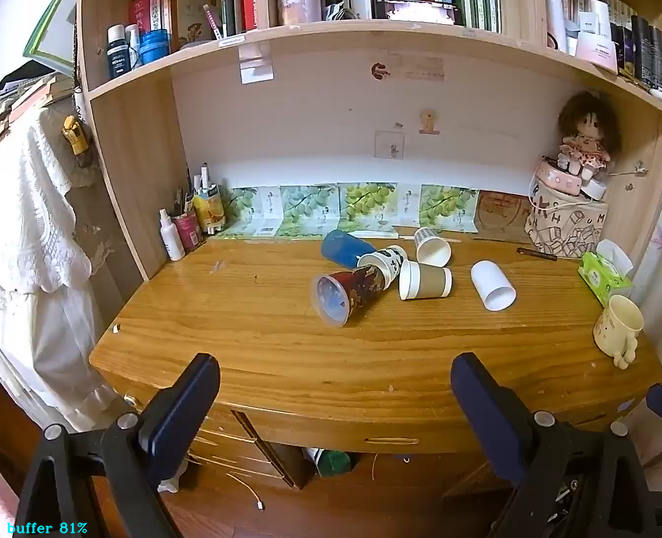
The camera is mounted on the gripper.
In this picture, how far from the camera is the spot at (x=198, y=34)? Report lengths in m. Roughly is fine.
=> ~0.47 meters.
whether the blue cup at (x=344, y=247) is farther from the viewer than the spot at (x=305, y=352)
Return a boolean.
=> True
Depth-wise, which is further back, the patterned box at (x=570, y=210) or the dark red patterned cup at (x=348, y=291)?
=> The patterned box.
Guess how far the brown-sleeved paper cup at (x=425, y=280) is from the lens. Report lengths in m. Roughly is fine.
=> ~0.49 meters.
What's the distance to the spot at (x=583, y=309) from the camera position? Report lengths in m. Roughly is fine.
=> ~0.46 meters.
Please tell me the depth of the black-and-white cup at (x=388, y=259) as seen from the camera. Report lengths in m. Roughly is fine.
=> ~0.53 meters.
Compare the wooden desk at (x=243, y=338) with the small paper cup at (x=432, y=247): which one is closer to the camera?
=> The wooden desk.
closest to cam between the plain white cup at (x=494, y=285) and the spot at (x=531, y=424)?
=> The spot at (x=531, y=424).
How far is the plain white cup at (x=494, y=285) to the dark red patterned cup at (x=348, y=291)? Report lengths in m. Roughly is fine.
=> ~0.25 meters.
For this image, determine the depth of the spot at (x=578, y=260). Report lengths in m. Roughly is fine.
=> ~0.59 meters.
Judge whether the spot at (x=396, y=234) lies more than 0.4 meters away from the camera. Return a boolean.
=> True
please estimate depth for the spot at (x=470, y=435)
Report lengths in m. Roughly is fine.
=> ~0.37 meters.
